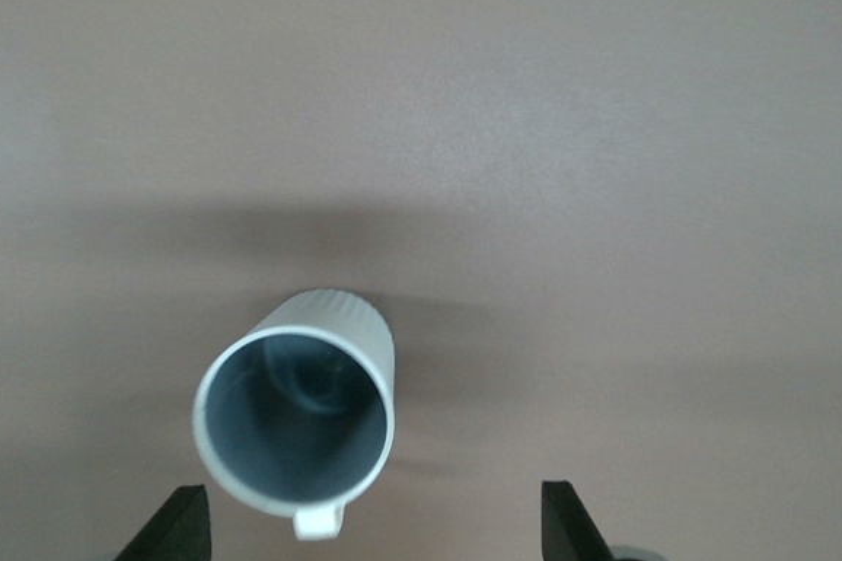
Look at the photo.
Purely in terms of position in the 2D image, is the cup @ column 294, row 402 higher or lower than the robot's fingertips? Higher
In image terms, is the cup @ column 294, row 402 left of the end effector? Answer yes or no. Yes
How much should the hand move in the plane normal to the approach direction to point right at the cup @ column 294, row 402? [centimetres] 5.7 centimetres left; 2.6 centimetres down
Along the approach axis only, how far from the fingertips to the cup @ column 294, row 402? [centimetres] 16.4 centimetres
